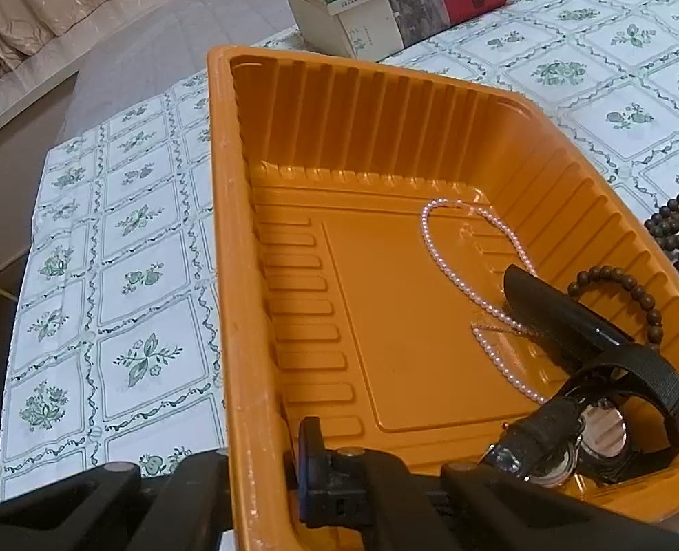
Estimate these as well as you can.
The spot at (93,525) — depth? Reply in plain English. I'd say 0.062 m.
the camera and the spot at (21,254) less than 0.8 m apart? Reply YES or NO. NO.
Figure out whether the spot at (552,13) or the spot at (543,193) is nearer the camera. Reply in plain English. Should be the spot at (543,193).
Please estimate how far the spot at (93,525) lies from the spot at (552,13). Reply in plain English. My estimate is 0.566 m.
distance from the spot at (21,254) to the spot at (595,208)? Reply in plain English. Straight line: 1.603 m.
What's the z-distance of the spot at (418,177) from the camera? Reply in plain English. The camera is 0.302 m from the spot at (418,177).
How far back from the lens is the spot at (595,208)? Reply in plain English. About 0.236 m from the camera.
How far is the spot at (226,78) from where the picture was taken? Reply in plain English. Depth: 0.217 m.
